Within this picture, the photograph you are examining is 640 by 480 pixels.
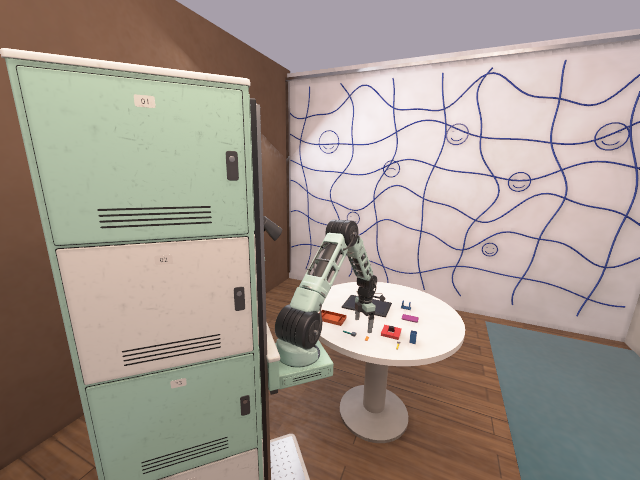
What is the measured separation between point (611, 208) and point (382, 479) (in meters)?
2.92

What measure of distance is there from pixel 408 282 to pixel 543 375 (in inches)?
58.32

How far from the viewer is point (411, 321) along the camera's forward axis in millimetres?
1580

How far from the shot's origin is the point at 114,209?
539mm

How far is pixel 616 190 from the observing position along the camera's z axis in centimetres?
250.2

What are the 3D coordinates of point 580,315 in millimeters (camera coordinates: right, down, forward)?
(2551, 739, 2806)

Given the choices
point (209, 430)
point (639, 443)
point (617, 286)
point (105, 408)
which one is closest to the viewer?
point (105, 408)

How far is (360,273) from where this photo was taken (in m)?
1.27

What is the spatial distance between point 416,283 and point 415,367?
125.5 centimetres

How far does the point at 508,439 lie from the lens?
5.599 ft

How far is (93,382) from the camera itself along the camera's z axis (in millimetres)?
598

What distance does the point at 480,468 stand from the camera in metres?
1.54

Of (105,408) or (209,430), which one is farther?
(209,430)

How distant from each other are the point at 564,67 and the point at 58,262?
3566mm

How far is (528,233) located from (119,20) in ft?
12.10

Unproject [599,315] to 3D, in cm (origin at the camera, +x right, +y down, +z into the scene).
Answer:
(267.7, 72.3, 274.4)

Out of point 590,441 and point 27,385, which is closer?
point 27,385

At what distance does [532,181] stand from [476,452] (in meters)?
2.37

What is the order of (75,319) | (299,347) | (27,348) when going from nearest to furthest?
(75,319), (299,347), (27,348)

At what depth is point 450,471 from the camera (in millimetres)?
1519

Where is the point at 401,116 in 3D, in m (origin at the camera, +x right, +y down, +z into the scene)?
(0.873, -1.323, 3.070)

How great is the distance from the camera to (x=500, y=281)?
302.7 centimetres

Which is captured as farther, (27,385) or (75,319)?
(27,385)
